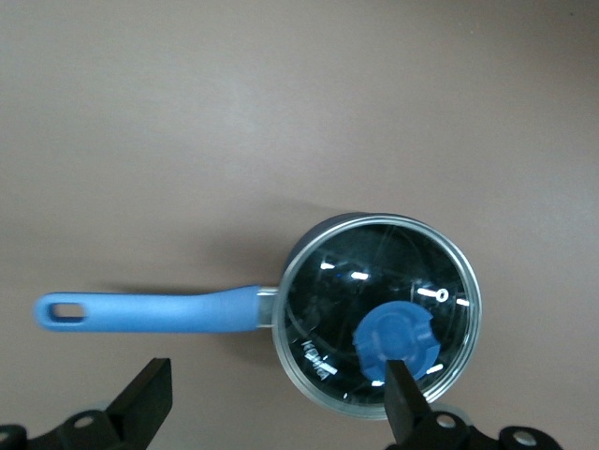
est. length of the handle at pixel (226, 311): 0.166 m.
the handle at pixel (226, 311) grip opening: 0.028 m.
the handle at pixel (226, 311) depth estimate: 0.287 m.
